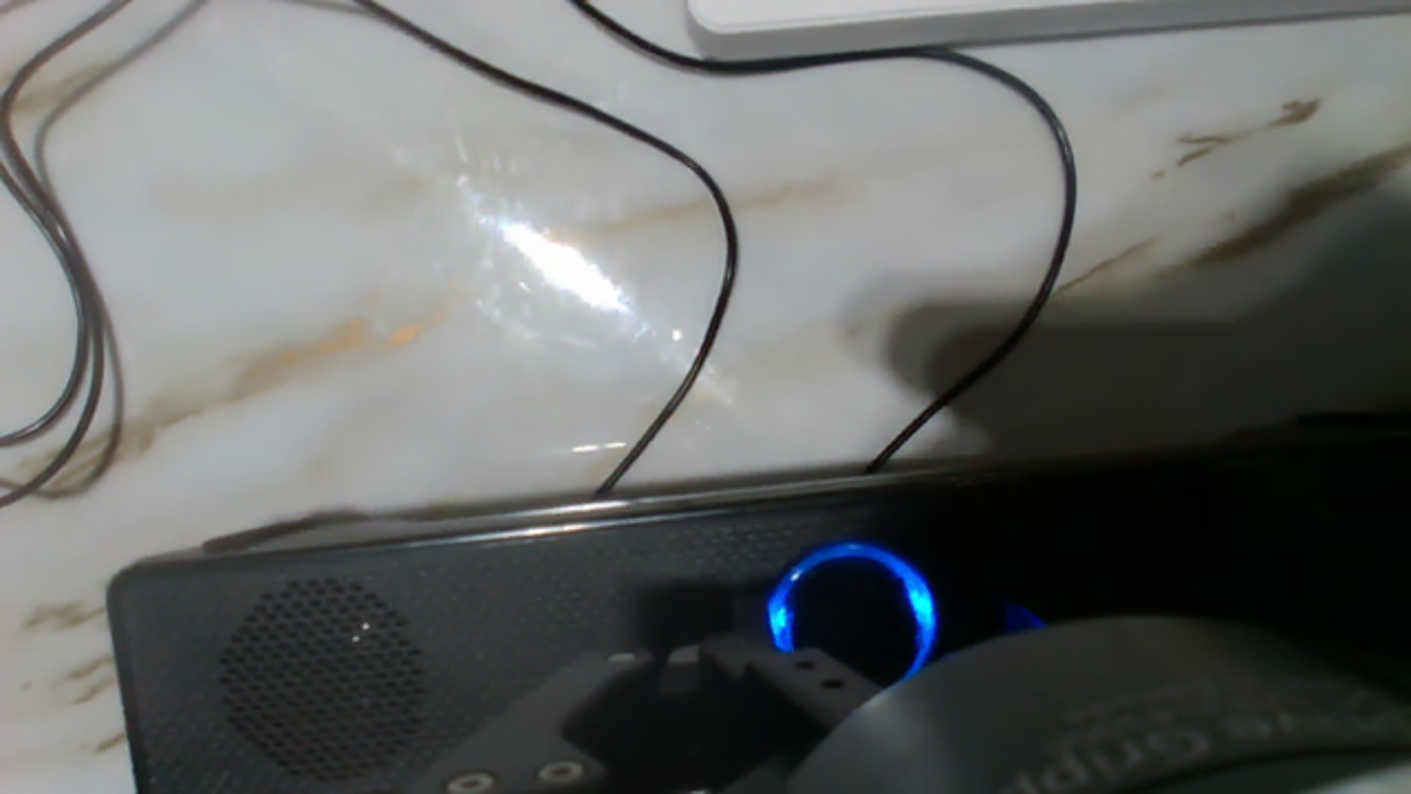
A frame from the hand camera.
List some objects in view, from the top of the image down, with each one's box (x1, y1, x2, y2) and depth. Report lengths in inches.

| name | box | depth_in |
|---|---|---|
| black cable | [0, 0, 130, 507] | 10.5 |
| black soundbar speaker | [108, 439, 1411, 794] | 8.2 |

